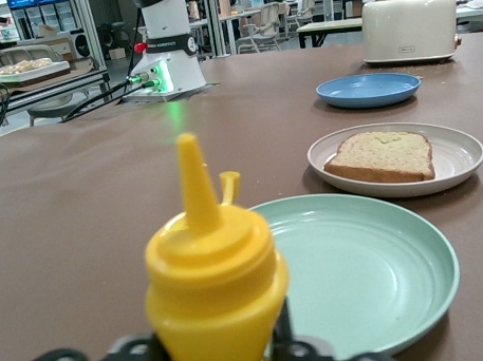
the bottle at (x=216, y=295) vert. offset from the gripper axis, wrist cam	Up: 3.5 centimetres
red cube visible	No
